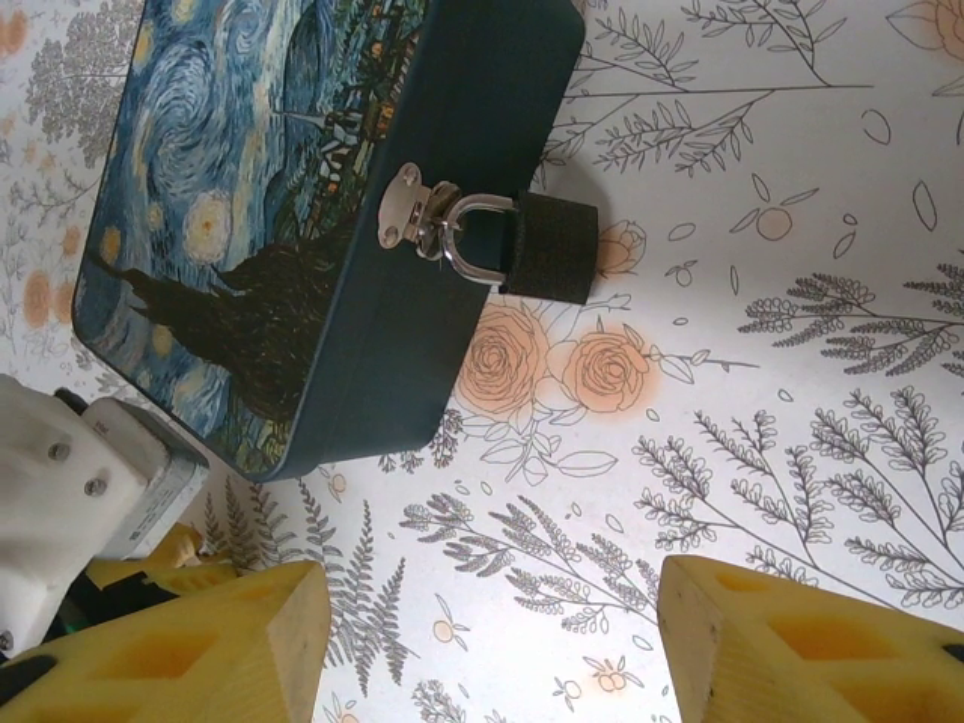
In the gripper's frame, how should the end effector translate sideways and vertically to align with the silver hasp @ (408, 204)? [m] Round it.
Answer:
0.02 m to the left, 0.04 m up.
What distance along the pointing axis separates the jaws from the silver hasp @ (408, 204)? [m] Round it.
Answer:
Roughly 0.09 m.
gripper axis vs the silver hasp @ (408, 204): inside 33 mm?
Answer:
No.
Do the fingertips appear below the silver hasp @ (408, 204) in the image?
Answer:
Yes.
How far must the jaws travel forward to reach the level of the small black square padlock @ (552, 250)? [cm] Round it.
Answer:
Roughly 11 cm.
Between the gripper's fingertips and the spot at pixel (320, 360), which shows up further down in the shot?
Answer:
The gripper's fingertips.
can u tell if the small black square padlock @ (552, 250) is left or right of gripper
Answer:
Right.
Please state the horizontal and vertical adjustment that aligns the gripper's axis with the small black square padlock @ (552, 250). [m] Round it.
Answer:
0.02 m to the right, 0.03 m up.
